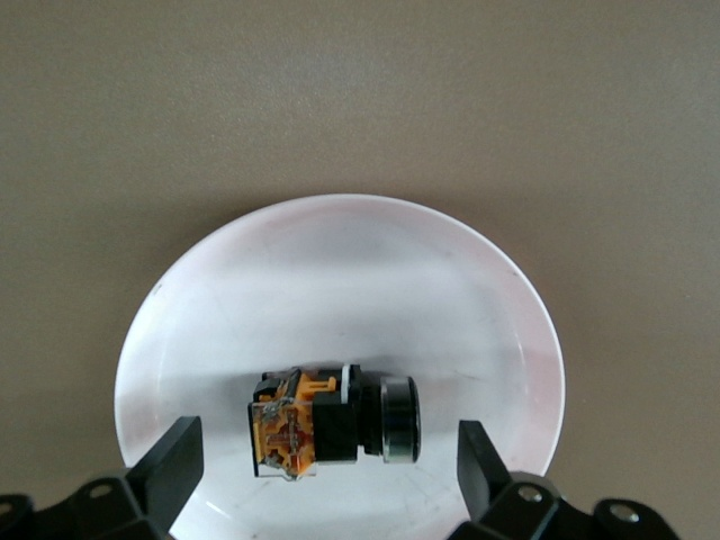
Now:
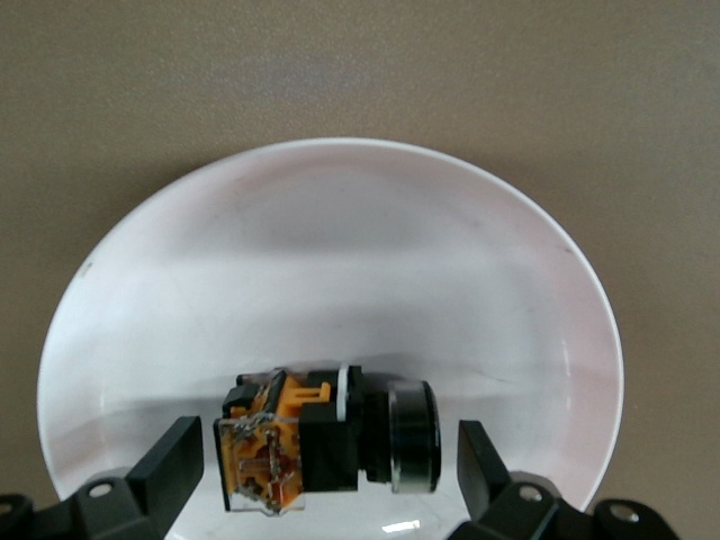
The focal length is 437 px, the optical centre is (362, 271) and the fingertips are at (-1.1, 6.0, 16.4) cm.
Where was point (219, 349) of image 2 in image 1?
[250, 351]
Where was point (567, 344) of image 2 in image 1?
[522, 348]
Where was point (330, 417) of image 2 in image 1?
[336, 401]
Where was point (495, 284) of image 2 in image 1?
[464, 300]
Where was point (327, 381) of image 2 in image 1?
[334, 376]
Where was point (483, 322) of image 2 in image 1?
[455, 330]
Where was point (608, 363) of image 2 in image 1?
[552, 365]
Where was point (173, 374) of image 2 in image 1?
[213, 370]
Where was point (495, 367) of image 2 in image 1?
[466, 366]
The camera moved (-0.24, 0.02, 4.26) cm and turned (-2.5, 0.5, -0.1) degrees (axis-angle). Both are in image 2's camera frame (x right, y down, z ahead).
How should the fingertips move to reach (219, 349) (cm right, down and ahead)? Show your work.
In image 1: (250, 351)
Lens distortion: small
With the camera's turn undone = (250, 351) rotated by (2.5, -0.5, 0.1) degrees = (247, 331)
Shift in x = 247 - 219 = 28 px
Pixels from centre = 247 - 362 = -115 px
Depth = (focal length * move right - pixels from centre * move ahead) / shift = (437 * (-0.24) - (-115) * 4.26) / 28 = (-104.88 - (-489.9)) / 28 = 385.02 / 28 = 13.8 cm
Right of the camera = (x - centre x) * depth / focal length = (219 - 362) * 13.8 / 437 = -4.5 cm
Down from the camera = (y - centre y) * depth / focal length = (349 - 271) * 13.8 / 437 = 2.5 cm
From the fingertips = (right, down, depth) - fingertips = (-4.5, 2.5, 13.8) - (-1.1, 6.0, 16.4) = (-3.4, -3.5, -2.6) cm
Between the fingers? no
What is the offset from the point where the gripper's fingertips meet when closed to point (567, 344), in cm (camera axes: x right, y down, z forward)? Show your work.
In image 1: (522, 348)
Lens distortion: small
With the camera's turn undone = (522, 348) rotated by (2.5, -0.5, 0.1) degrees = (517, 329)
Shift in x = 517 - 567 = -50 px
Pixels from centre = 517 - 362 = 155 px
Depth = (focal length * move right - pixels from centre * move ahead) / shift = (437 * (-0.24) - 155 * 4.26) / (-50) = (-104.88 - 660.3) / (-50) = -765.18 / (-50) = 15.3 cm
Right of the camera = (x - centre x) * depth / focal length = (567 - 362) * 15.3 / 437 = 7.2 cm
Down from the camera = (y - centre y) * depth / focal length = (344 - 271) * 15.3 / 437 = 2.6 cm
From the fingertips = (right, down, depth) - fingertips = (7.2, 2.6, 15.3) - (-1.1, 6.0, 16.4) = (8.3, -3.4, -1.1) cm
Between the fingers? no
